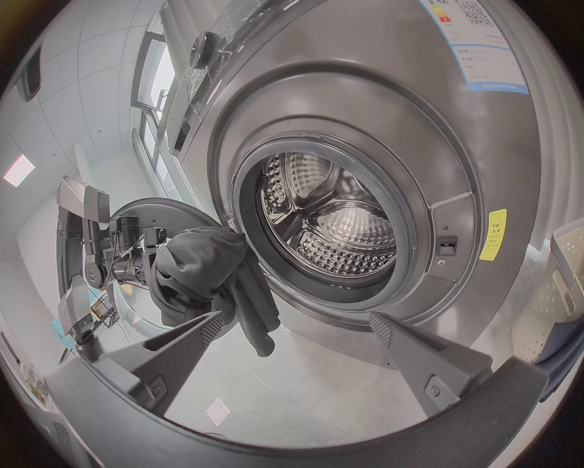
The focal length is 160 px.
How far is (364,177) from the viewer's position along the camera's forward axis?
0.442 feet

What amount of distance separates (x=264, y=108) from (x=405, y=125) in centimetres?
14.7

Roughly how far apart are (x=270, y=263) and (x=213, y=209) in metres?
0.19

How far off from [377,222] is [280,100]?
0.43m

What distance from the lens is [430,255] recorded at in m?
0.14

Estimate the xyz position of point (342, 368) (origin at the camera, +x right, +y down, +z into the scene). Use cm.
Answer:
(15.6, 42.5, 38.9)

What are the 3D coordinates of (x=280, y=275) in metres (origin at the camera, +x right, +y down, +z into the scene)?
(-0.028, 0.098, 0.358)

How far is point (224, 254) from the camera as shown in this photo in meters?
0.18

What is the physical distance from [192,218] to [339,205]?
0.41 metres

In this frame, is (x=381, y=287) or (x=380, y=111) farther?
(x=381, y=287)

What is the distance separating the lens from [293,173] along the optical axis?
0.53m

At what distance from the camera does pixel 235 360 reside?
1.761ft

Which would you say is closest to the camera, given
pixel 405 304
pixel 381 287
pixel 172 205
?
pixel 405 304

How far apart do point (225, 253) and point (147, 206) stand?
0.26 meters

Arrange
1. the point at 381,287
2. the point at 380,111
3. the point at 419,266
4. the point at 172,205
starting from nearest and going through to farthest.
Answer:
the point at 380,111
the point at 419,266
the point at 381,287
the point at 172,205

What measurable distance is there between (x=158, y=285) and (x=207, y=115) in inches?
9.60

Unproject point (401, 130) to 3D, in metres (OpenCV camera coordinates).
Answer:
(0.087, -0.082, 0.097)

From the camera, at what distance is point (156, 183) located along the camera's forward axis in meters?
2.60

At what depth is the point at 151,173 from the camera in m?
2.46

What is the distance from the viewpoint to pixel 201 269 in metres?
0.15

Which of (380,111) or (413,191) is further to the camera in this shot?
(413,191)

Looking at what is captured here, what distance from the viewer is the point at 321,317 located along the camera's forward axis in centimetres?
35.1

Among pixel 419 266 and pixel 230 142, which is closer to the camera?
pixel 419 266
